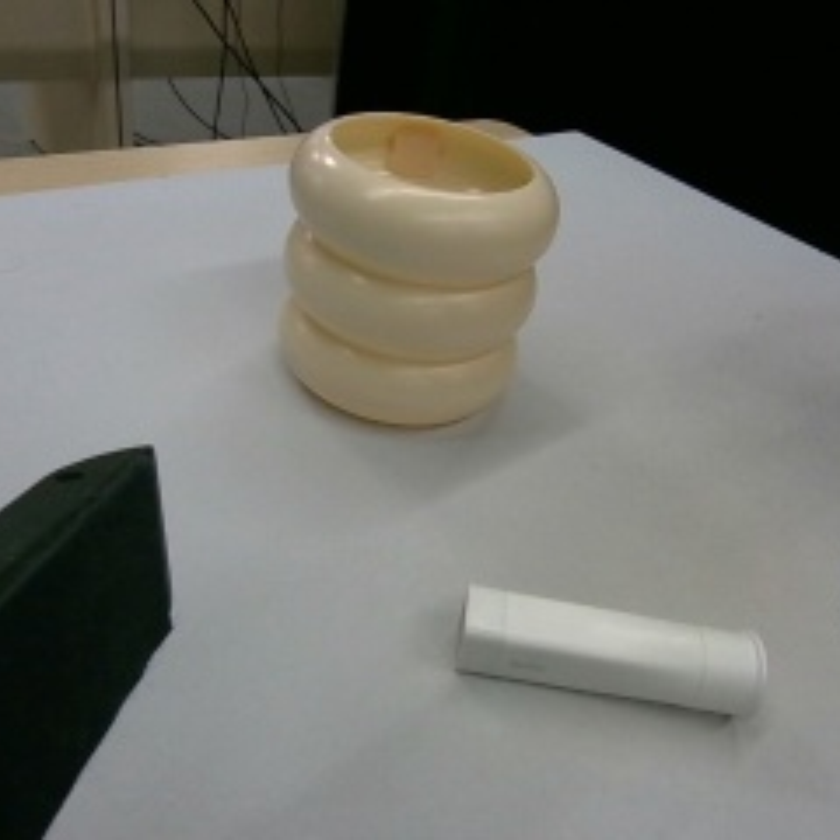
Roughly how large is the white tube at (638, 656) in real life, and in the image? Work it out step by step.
Physical size: about 8.9 cm
Edge pixels: (464, 627), (764, 678)
Size in pixels = sqrt((764 - 464)^2 + (678 - 627)^2) = 304 px
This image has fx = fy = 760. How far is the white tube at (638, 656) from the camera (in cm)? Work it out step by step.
Depth = focal length * physical size / size in pixels = 760 * 8.9 / 304 = 22.2 cm
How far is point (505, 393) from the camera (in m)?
0.353
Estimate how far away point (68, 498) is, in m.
0.081
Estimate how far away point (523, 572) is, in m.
0.268
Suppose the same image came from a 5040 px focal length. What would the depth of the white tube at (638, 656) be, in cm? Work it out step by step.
Depth = focal length * physical size / size in pixels = 5040 * 8.9 / 304 = 147.6 cm
